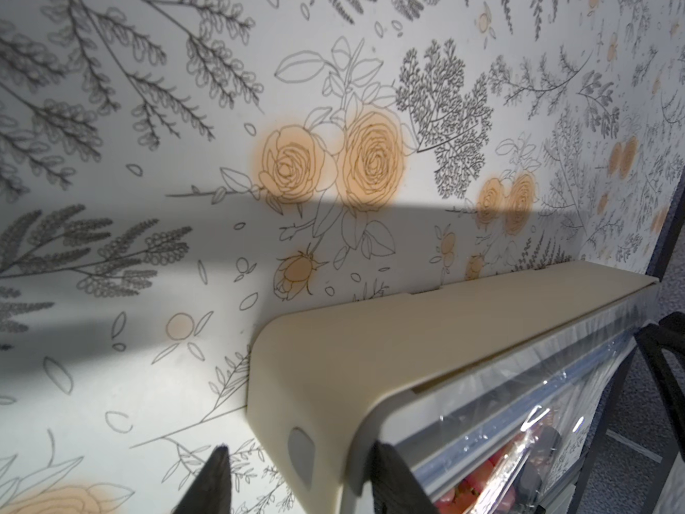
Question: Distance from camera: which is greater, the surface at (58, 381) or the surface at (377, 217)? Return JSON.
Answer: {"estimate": "surface at (377, 217)"}

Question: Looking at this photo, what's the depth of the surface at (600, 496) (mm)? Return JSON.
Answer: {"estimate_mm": 695}

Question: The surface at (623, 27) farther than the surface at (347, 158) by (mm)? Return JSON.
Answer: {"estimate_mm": 152}

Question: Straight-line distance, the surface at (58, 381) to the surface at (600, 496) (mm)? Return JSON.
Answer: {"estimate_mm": 900}

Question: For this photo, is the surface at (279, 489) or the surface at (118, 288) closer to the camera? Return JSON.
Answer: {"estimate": "surface at (118, 288)"}

